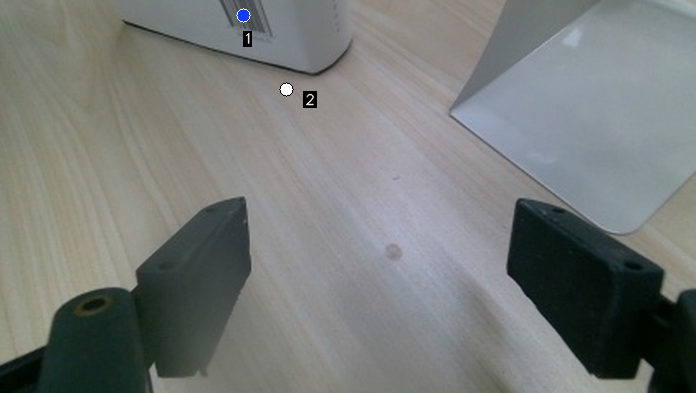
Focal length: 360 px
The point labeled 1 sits seventeen centimetres from the camera.
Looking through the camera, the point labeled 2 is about nineteen centimetres away.
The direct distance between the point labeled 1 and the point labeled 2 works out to four centimetres.
